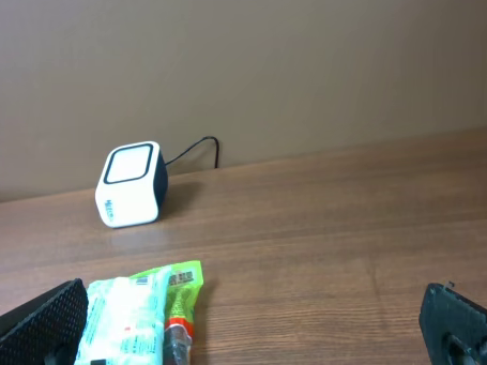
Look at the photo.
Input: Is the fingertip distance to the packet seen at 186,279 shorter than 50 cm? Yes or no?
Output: Yes
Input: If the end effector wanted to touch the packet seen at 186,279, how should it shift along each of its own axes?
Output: 6.8 cm to the left, 17.2 cm down, 19.8 cm forward
